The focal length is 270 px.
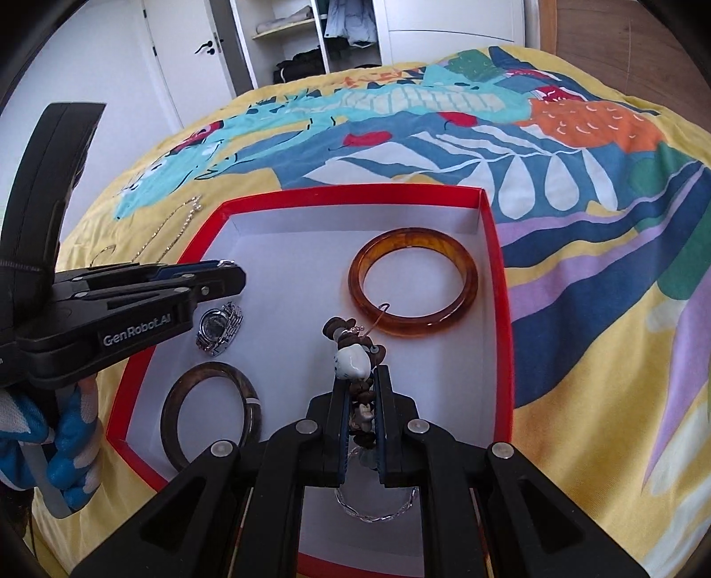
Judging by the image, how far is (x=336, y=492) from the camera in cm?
10.4

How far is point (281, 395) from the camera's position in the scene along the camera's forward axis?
5.31 inches

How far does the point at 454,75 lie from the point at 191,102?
1947mm

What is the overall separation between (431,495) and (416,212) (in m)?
0.162

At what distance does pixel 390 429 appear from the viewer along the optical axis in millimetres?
75

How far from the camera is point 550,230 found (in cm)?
15.9

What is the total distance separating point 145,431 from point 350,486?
0.456ft

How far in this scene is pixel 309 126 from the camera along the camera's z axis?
1.179 ft

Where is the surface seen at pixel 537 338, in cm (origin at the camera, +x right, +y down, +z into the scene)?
(9.4, 1.9, 12.4)

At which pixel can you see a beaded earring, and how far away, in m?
(353, 356), 0.101 m

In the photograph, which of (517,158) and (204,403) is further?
(517,158)

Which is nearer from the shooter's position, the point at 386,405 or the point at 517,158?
the point at 386,405

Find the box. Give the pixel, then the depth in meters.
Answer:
[495, 285], 0.122 meters

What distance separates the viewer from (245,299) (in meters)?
0.177

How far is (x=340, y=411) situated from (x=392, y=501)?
0.058 m

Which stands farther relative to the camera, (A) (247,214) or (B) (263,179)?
(B) (263,179)

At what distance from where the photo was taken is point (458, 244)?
0.516 ft

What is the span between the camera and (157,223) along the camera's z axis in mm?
285

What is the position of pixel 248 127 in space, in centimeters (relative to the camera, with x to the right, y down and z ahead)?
(-24.1, -37.4, 45.9)
